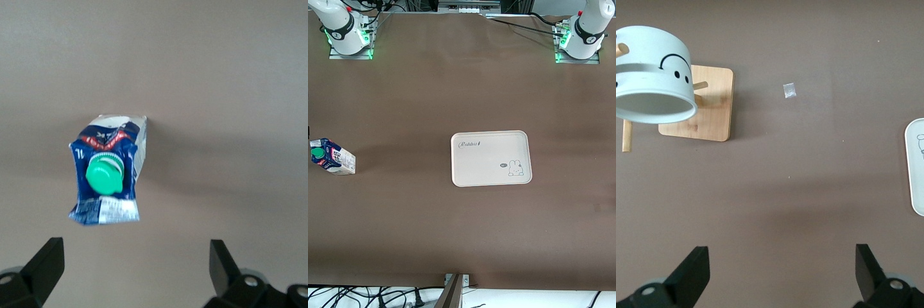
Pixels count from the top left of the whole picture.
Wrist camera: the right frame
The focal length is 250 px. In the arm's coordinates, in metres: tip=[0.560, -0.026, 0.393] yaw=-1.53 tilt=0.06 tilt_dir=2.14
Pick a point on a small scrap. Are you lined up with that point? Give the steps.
Small scrap: at (790, 92)
Spot straight below the gripper: (805, 163)
Error right in the image ≈ -0.030 m
Error up in the image ≈ 0.157 m
Image right, in the arm's axes = (cos(yaw), sin(yaw)) = (cos(-1.53), sin(-1.53)) = (0.041, -0.999)
Image up, in the arm's axes = (-sin(yaw), cos(yaw)) = (0.999, 0.041)
Move = error right × image right + error up × image up = -0.030 × (0.041, -0.999) + 0.157 × (0.999, 0.041) = (0.156, 0.036) m
New position = tip + move = (0.560, -0.026) + (0.156, 0.036) = (0.716, 0.010) m
Distance to move = √(0.156² + 0.036²) = 0.160 m
Lined up (within 0.02 m)? 0.160 ≥ 0.02, so no
